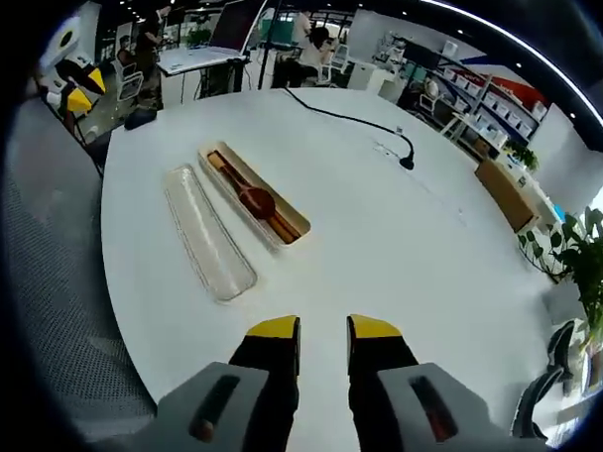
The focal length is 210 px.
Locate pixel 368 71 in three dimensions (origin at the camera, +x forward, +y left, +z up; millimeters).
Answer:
(2735, -1082, 2646)

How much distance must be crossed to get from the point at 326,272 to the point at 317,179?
6.53 inches

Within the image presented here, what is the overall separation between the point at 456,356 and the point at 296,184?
349 mm

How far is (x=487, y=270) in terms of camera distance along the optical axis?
0.930 feet

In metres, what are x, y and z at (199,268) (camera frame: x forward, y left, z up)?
(0.212, 0.114, -0.047)

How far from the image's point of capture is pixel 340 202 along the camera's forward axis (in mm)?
316

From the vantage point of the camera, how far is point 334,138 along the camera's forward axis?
45.4 centimetres

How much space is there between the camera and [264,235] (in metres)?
0.230

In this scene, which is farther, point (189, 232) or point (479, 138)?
point (479, 138)

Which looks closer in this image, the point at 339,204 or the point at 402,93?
the point at 339,204

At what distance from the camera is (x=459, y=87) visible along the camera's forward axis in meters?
3.223

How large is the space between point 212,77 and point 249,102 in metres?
2.113

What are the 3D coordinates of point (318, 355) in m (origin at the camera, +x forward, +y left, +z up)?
(0.177, -0.015, -0.127)

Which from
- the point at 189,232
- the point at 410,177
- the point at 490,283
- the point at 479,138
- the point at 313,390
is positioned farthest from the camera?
the point at 479,138

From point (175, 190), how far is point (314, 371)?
0.298 meters

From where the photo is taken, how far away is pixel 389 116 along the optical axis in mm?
702

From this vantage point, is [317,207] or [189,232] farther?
[317,207]

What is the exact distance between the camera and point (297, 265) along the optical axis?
23.8cm

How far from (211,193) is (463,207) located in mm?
534

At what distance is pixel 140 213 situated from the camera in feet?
0.775

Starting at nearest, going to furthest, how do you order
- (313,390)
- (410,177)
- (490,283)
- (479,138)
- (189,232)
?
1. (313,390)
2. (189,232)
3. (490,283)
4. (410,177)
5. (479,138)

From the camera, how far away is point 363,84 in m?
2.942

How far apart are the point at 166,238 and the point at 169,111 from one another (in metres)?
0.455
